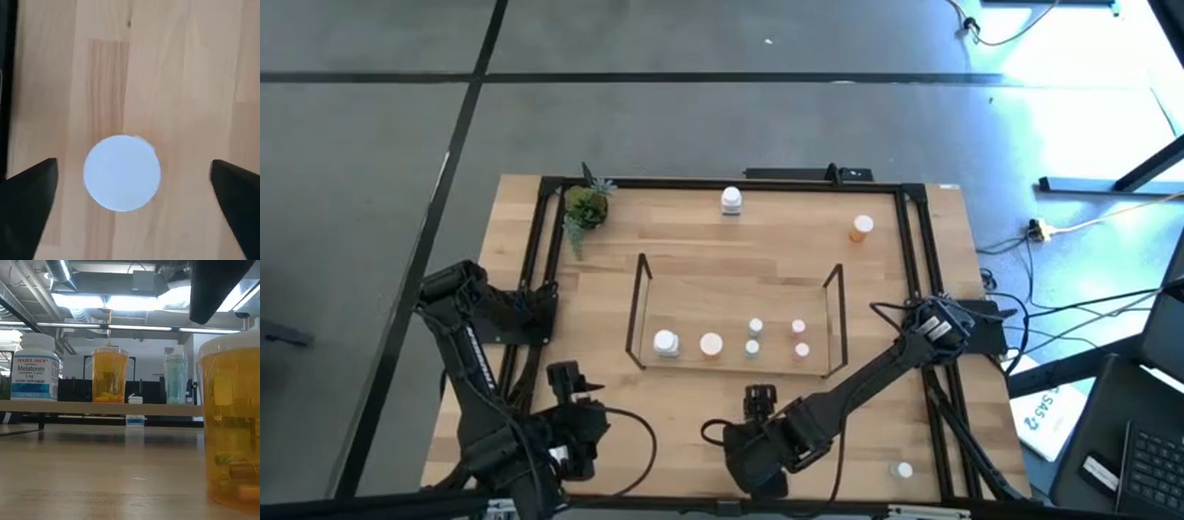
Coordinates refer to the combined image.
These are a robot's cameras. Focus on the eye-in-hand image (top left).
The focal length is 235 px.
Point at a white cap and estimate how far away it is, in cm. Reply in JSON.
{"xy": [123, 173], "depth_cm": 13.6}
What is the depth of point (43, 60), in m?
0.200
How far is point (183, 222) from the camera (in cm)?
20.5
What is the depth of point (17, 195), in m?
0.069
